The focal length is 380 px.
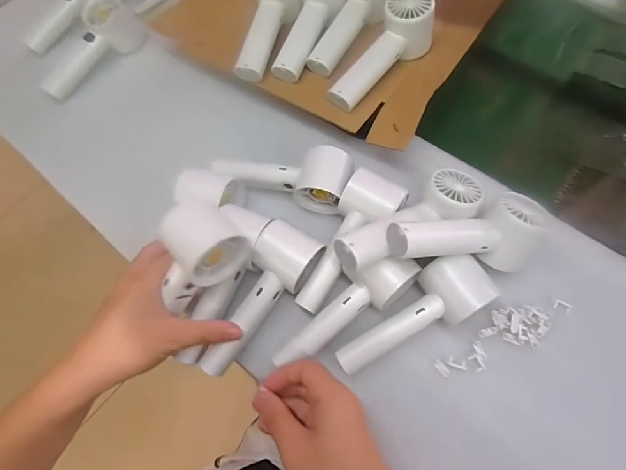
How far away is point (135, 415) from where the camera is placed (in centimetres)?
108.1

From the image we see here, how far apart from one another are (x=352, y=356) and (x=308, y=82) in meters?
0.32

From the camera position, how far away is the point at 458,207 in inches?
13.59

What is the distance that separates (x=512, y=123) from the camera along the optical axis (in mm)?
462

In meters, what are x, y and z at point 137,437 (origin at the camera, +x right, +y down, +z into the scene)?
(-0.475, 0.549, 1.066)

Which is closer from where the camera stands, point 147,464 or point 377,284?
point 377,284

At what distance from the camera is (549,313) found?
1.175ft

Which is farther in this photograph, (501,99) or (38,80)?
(38,80)

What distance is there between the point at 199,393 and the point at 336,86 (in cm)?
104.2

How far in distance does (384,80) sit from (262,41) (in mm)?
155

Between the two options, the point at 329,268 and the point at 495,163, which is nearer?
the point at 329,268

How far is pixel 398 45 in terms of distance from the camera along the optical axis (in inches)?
16.46

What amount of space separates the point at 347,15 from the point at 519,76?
244mm

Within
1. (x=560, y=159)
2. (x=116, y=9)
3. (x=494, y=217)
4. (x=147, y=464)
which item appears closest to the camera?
(x=494, y=217)

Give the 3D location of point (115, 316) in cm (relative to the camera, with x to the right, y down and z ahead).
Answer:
(-15.8, 6.5, 31.3)

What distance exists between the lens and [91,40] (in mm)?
524

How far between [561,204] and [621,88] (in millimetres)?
193

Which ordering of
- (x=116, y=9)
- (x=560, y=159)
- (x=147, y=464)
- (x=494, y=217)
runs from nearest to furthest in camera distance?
(x=494, y=217) → (x=560, y=159) → (x=116, y=9) → (x=147, y=464)

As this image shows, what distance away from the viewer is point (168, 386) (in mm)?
1130

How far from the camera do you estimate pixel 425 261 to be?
0.35 m

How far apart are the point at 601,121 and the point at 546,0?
0.703 ft

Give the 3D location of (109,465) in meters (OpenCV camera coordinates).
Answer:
(-0.522, 0.591, 1.017)

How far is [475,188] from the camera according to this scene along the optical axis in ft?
1.18
